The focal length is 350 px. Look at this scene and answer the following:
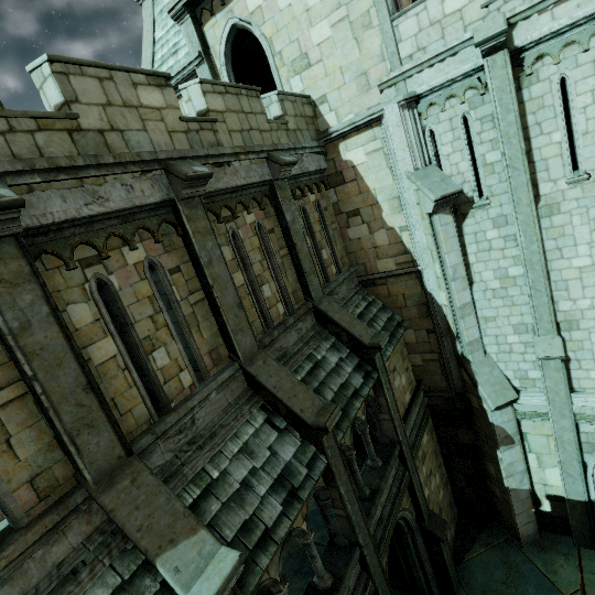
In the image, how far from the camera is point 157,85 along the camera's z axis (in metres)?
6.42

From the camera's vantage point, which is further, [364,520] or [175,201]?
[364,520]

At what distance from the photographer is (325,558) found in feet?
25.2

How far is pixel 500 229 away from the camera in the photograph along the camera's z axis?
10046 millimetres

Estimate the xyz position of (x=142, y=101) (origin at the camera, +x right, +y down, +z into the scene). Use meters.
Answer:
(-2.70, -3.42, 6.11)

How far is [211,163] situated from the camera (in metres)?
7.18

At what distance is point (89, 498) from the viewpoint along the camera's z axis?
477cm

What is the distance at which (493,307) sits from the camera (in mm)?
10789

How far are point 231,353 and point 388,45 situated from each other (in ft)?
30.0

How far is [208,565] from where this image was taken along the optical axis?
4.59 meters

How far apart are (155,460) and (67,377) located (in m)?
2.03

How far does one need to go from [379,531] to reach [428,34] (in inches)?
496

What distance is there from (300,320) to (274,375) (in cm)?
227

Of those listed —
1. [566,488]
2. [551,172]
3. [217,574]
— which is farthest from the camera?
[566,488]

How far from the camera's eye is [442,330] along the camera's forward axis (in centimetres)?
1152

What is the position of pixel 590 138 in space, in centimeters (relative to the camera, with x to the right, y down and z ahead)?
(700, -382, 844)

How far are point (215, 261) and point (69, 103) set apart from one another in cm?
331

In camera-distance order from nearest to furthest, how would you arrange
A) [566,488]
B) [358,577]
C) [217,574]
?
[217,574] < [358,577] < [566,488]

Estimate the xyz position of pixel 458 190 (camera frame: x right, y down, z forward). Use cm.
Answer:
(438, -292, 955)

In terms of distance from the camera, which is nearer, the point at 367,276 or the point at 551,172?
the point at 551,172

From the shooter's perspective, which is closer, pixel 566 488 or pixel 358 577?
pixel 358 577

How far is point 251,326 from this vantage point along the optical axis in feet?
24.7

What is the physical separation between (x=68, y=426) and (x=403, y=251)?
1000 cm
